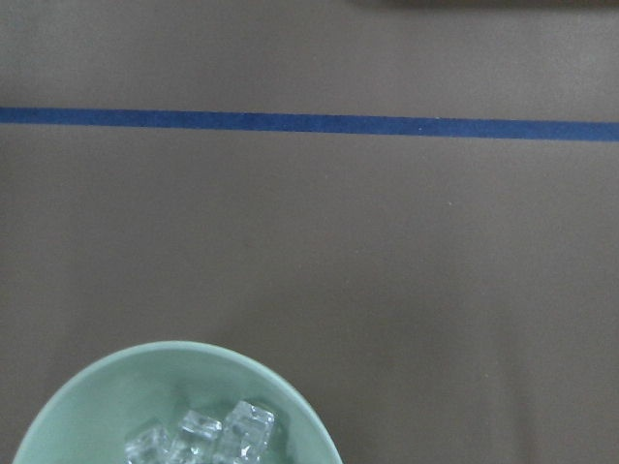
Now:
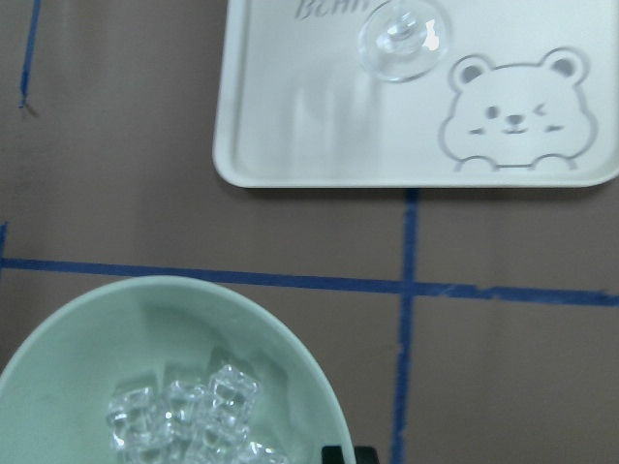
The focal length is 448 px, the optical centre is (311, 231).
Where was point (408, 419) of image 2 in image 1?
out of view
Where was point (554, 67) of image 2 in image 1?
out of view
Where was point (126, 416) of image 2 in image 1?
out of view
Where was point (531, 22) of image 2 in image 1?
out of view
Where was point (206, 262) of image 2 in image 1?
[316, 103]
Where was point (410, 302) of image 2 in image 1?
out of view
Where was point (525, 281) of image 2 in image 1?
out of view
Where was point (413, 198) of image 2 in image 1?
out of view
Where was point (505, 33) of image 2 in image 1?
out of view
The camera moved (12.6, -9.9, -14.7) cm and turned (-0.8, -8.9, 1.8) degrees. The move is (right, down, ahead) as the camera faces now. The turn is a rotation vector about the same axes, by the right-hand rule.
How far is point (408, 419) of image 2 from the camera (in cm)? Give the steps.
Match in image 1: out of view, so can't triangulate
Depth ≈ 32.3 cm
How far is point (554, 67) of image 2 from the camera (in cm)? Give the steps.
Match in image 1: out of view, so can't triangulate
Depth ≈ 32.4 cm
